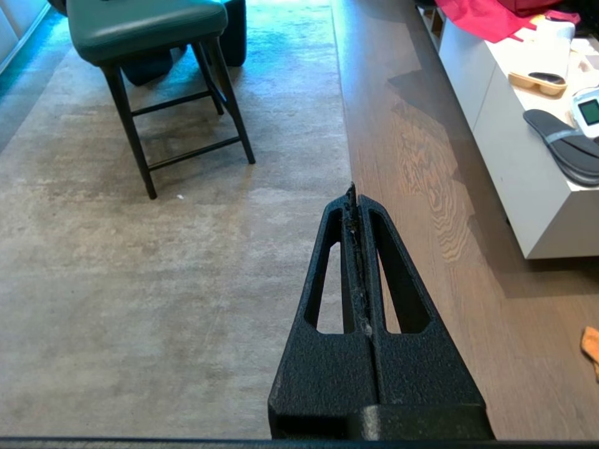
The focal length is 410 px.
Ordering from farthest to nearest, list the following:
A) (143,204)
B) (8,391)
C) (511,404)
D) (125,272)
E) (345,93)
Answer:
(345,93)
(143,204)
(125,272)
(8,391)
(511,404)

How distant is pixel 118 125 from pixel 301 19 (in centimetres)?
121.5

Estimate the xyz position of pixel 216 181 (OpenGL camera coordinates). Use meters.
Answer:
(-0.319, 0.164, -1.573)

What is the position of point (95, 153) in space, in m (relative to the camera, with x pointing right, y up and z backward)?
(-0.844, 0.294, -1.713)

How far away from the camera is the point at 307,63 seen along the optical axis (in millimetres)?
2059

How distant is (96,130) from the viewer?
180.7cm

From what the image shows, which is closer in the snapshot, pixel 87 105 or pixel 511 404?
pixel 511 404

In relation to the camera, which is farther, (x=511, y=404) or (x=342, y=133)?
(x=342, y=133)

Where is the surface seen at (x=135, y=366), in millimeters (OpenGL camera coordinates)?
(-458, -400, -1143)

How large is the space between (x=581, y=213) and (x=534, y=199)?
126 mm

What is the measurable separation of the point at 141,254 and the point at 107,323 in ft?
0.823

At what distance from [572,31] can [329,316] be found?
1.179 m

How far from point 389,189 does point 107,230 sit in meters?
1.019

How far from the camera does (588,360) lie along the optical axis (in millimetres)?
1062

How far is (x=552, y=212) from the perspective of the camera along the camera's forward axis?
3.291 ft

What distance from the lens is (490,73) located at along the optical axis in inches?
52.53

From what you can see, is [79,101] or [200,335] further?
[79,101]

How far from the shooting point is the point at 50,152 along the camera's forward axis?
173.3cm

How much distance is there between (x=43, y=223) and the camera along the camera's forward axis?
58.69 inches

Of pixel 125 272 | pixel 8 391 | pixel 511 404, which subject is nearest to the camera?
pixel 511 404

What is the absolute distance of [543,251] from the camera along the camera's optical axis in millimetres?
1114

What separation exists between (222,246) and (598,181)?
1.086 meters

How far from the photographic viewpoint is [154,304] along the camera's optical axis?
126.2 centimetres
